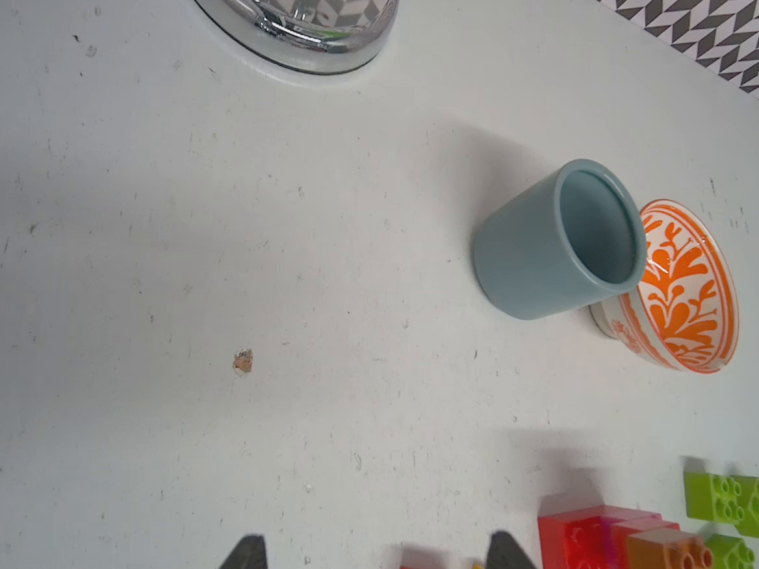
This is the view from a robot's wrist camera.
required gripper move to reach the orange-brown brick: Right by 15.2 centimeters, down by 11.2 centimeters, forward by 7.4 centimeters
approach-axis distance from fingertips to the bowl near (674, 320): 23.6 centimeters
the bowl L-R distance from jaws: Right by 24.8 centimeters
